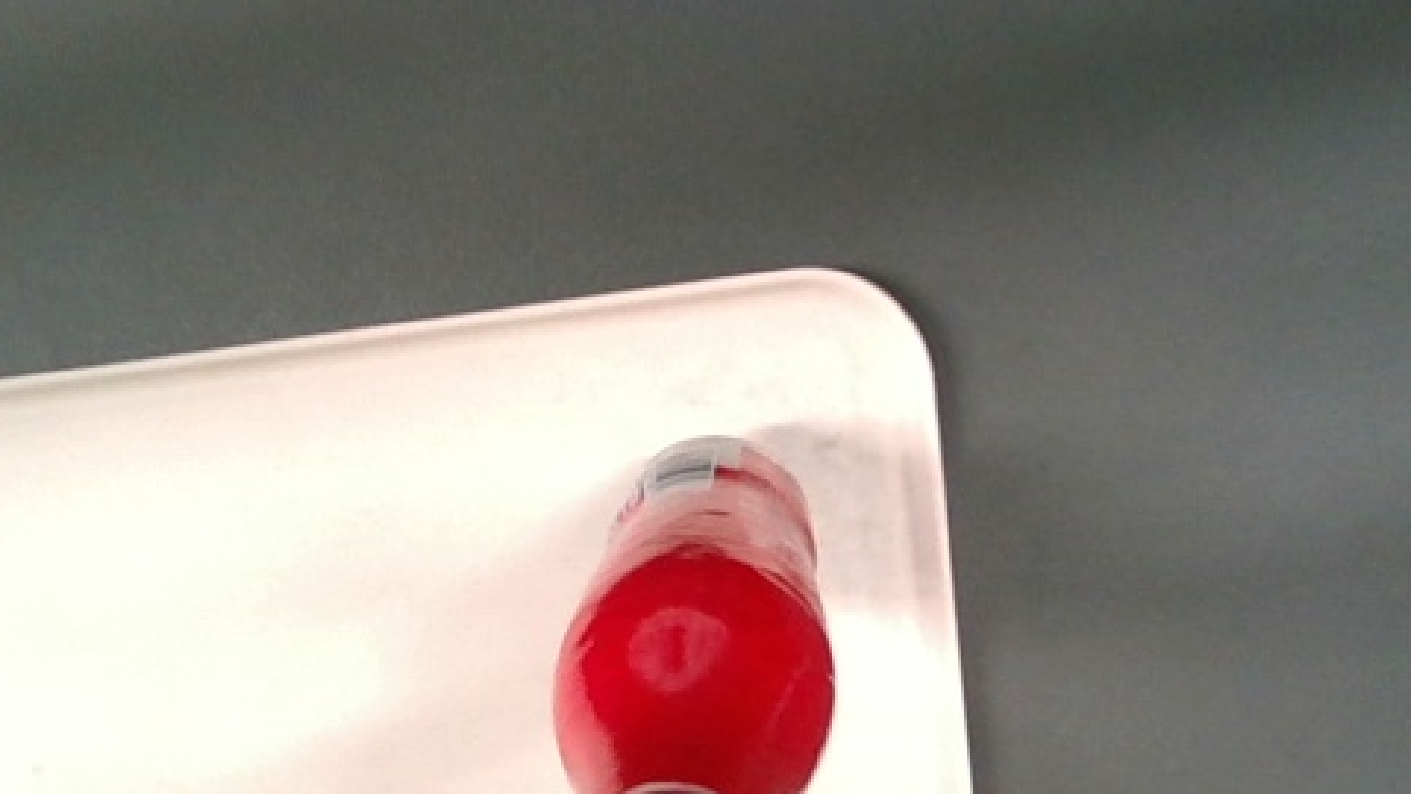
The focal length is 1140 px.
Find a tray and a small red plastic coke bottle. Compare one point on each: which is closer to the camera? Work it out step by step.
Tray: at (163, 651), depth ≈ 35.4 cm
Small red plastic coke bottle: at (692, 704), depth ≈ 16.7 cm
Comparison: 16.7 < 35.4
Closer: small red plastic coke bottle
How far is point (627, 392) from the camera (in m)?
0.325
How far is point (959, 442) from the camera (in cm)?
32.2
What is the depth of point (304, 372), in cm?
33.1
